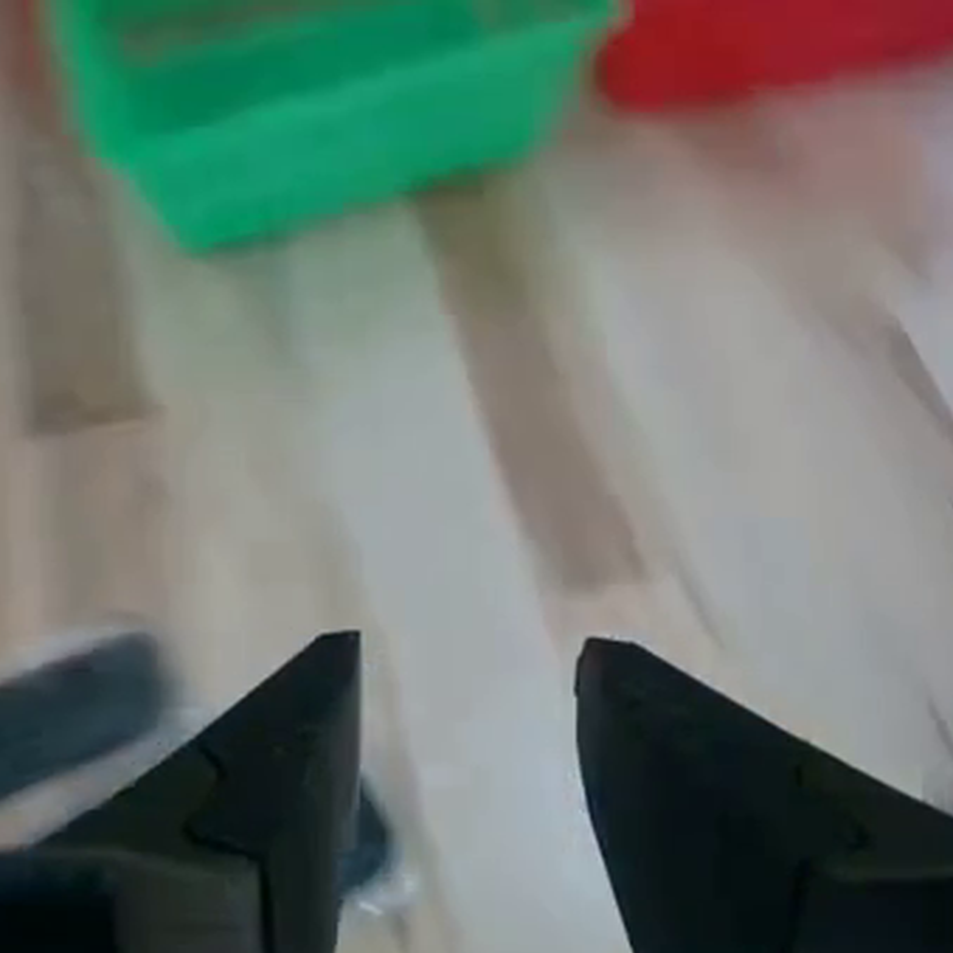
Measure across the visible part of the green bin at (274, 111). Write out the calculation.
Actual size ≈ 14.5 cm
Edge pixels: (80, 125), (549, 125)
Apparent size = 549 − 80 = 469 px
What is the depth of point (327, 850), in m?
0.083
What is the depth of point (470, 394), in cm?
26.9
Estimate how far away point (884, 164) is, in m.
0.300
